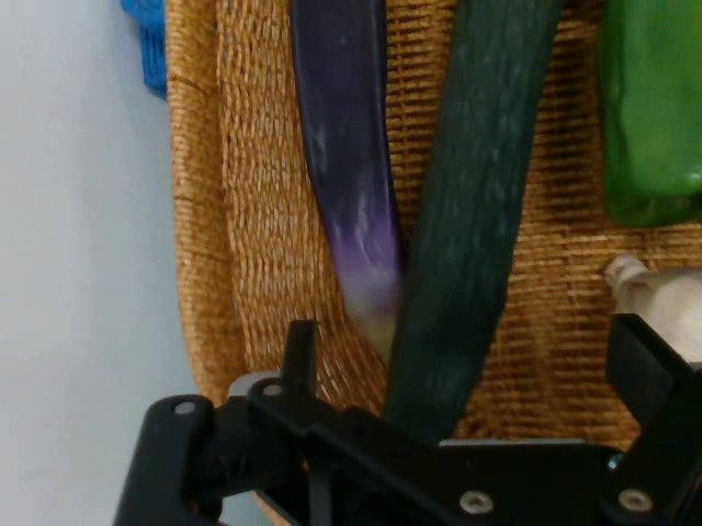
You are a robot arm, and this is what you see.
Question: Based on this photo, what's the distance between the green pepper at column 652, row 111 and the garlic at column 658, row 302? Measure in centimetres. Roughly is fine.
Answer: 6 centimeters.

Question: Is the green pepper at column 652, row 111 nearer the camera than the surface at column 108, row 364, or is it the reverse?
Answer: The green pepper at column 652, row 111.

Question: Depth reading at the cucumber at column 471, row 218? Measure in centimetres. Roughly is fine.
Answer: 22 centimeters.

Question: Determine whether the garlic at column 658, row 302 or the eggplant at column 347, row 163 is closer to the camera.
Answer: The garlic.

